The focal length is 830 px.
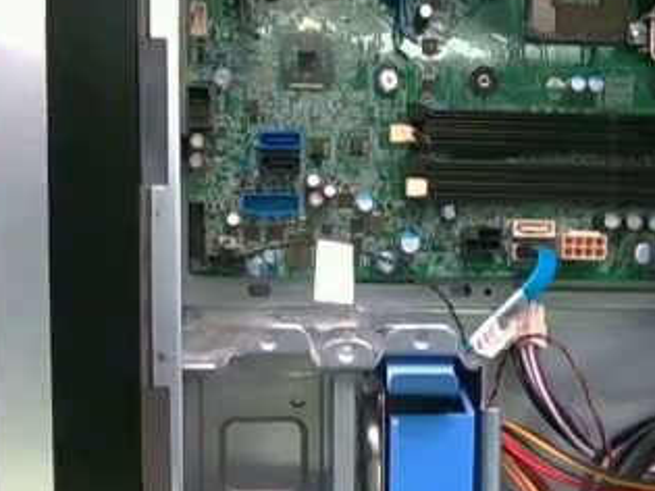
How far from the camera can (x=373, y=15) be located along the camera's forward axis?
0.338m

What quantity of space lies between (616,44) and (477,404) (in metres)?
0.201

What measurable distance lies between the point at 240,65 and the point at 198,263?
3.14 inches

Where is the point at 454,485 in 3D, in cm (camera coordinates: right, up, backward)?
(3.1, -5.8, -19.4)

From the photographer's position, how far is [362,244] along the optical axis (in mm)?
334

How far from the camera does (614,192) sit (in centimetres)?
33.2

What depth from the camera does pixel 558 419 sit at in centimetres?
31.3

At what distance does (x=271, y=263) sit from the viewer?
330 millimetres

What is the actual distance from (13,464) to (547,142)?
259 mm

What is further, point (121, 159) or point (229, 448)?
point (229, 448)

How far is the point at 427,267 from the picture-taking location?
1.096 ft

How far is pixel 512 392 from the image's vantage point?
339 mm

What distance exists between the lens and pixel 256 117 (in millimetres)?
334

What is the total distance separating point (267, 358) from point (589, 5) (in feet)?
0.738

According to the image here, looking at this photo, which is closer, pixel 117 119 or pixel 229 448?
pixel 117 119

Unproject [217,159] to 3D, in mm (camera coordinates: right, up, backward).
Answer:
(-43, 34, -334)

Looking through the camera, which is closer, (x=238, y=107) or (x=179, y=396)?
(x=179, y=396)

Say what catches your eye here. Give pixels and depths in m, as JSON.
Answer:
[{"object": "motherboard", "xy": [477, 46], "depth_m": 0.338}]
